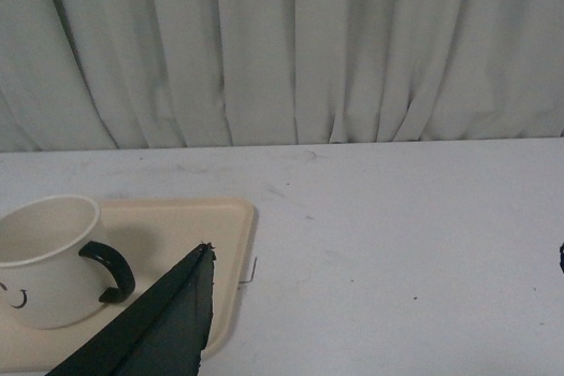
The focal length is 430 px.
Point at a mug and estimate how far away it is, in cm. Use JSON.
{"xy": [46, 261], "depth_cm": 34.1}
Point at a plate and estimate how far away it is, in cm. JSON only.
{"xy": [223, 243], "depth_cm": 48.0}
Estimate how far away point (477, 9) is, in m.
0.54
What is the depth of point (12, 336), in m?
0.38
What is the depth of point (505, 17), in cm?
55.1
